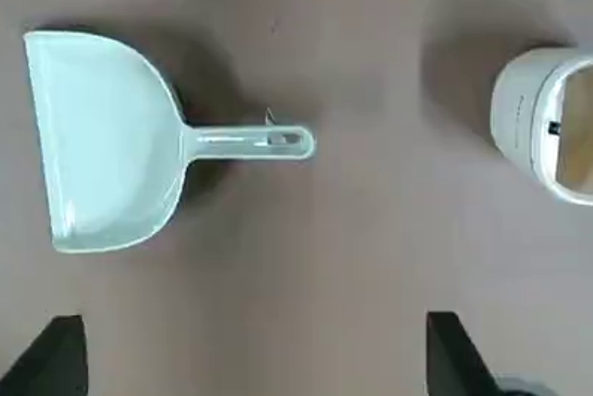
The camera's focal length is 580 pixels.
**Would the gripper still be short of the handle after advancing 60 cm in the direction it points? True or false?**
False

